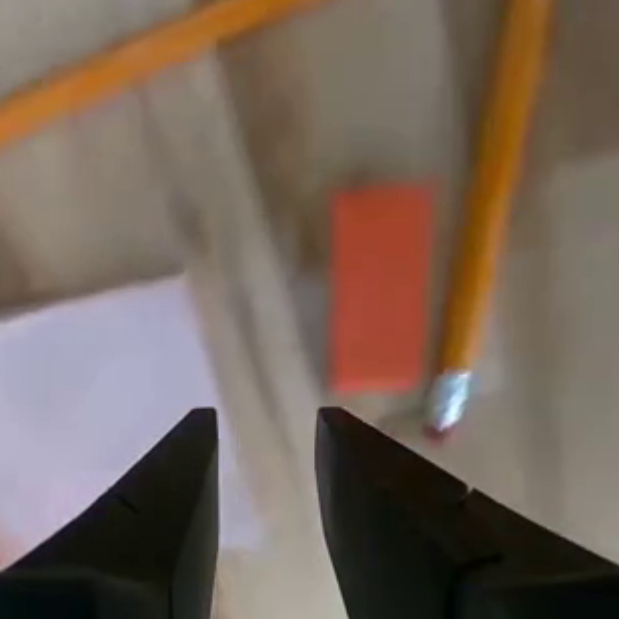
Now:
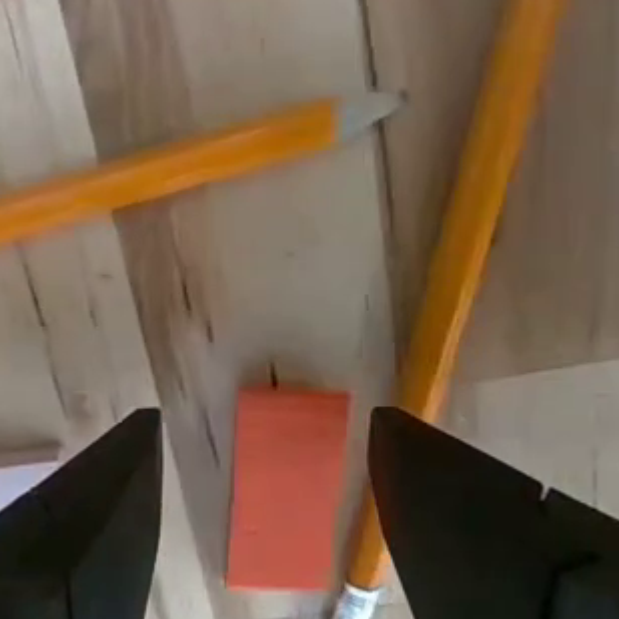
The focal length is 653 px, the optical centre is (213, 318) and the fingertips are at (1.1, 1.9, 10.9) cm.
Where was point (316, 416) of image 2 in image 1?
[403, 211]
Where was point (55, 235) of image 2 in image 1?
[164, 73]
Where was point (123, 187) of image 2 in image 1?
[218, 19]
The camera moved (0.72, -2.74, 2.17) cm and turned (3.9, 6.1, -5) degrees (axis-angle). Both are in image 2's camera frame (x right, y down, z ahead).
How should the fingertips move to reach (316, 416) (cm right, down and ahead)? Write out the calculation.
Same point in image 1: (403, 211)
Lens distortion: small
With the camera's turn undone = (403, 211) rotated by (-3.9, -6.1, 5) degrees = (335, 272)
Disparity in y = 272 - 416 = -144 px
Pixels from centre = 272 - 318 = -46 px
Depth = (focal length × move down - pixels from centre × move ahead) / disparity = (653 × (-2.74) - (-46) × 2.17) / (-144) = (-1789.22 - (-99.82)) / (-144) = -1689.4 / (-144) = 11.7 cm
Right of the camera = (x - centre x) × depth / focal length = (316 - 213) × 11.7 / 653 = 1.8 cm
Down from the camera = (y - centre y) × depth / focal length = (416 - 318) × 11.7 / 653 = 1.8 cm
From the fingertips = (right, down, depth) - fingertips = (1.8, 1.8, 11.7) - (1.1, 1.9, 10.9) = (0.7, -0.1, 0.8) cm
Between the fingers? maybe
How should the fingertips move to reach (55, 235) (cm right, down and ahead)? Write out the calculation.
Same point in image 1: (164, 73)
Lens distortion: small
With the camera's turn undone = (164, 73) rotated by (-3.9, -6.1, 5) degrees = (115, 114)
Disparity in y = 114 - 235 = -121 px
Pixels from centre = 114 - 318 = -204 px
Depth = (focal length × move down - pixels from centre × move ahead) / disparity = (653 × (-2.74) - (-204) × 2.17) / (-121) = (-1789.22 - (-442.68)) / (-121) = -1346.54 / (-121) = 11.1 cm
Right of the camera = (x - centre x) × depth / focal length = (55 - 213) × 11.1 / 653 = -2.7 cm
Down from the camera = (y - centre y) × depth / focal length = (235 - 318) × 11.1 / 653 = -1.4 cm
From the fingertips = (right, down, depth) - fingertips = (-2.7, -1.4, 11.1) - (1.1, 1.9, 10.9) = (-3.8, -3.3, 0.2) cm
Between the fingers? no
